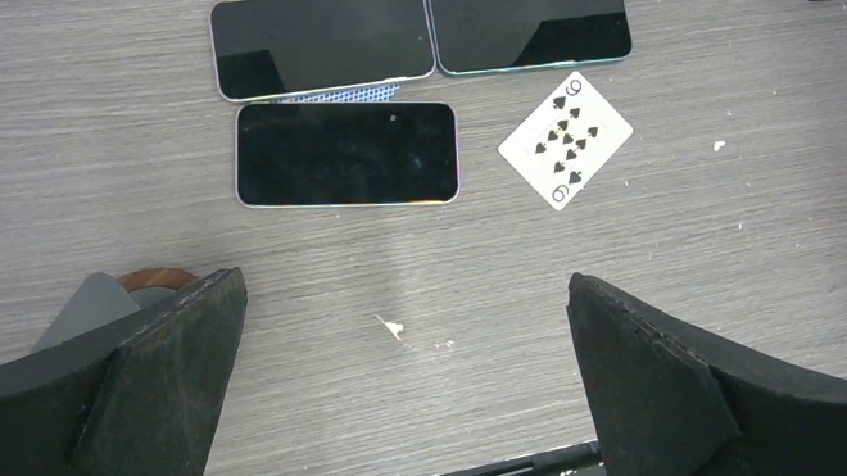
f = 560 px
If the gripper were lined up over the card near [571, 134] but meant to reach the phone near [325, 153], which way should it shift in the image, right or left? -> Left.
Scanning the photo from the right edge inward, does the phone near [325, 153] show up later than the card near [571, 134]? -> Yes.
